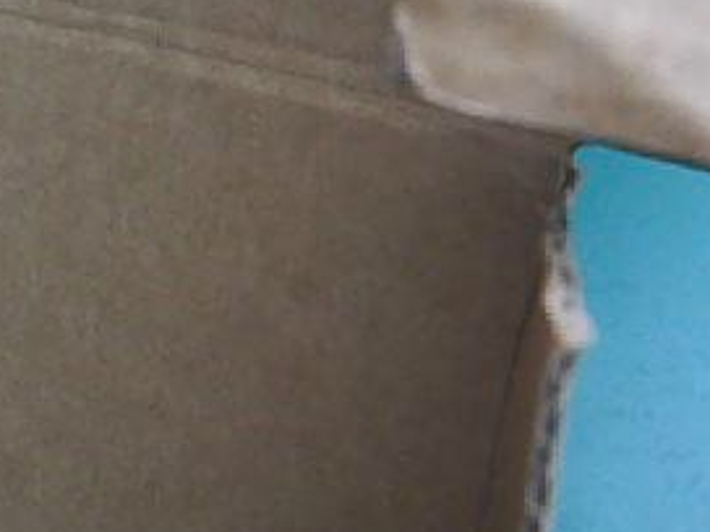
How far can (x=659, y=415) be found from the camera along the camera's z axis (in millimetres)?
400

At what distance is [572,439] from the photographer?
0.394 metres

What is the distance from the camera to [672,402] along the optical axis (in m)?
0.403

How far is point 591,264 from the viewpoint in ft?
1.385

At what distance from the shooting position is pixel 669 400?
1.322ft

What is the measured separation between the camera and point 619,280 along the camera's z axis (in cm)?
42.1
